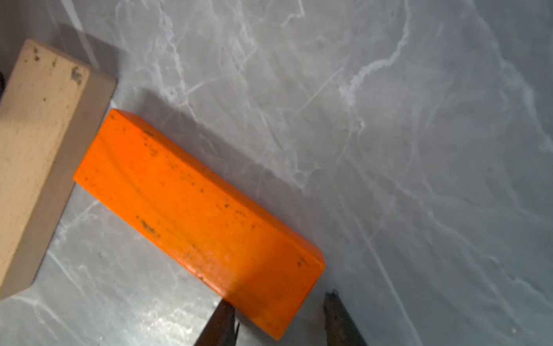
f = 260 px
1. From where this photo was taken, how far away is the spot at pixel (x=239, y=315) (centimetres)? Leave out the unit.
10.6
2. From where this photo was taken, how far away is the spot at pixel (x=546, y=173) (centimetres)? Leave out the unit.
9.2
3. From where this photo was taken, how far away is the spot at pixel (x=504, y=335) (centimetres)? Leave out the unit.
9.5
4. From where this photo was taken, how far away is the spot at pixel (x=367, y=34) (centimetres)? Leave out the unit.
9.7
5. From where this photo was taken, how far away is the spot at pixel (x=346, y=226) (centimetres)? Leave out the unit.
10.1
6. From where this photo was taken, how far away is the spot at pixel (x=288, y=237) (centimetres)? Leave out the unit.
8.8
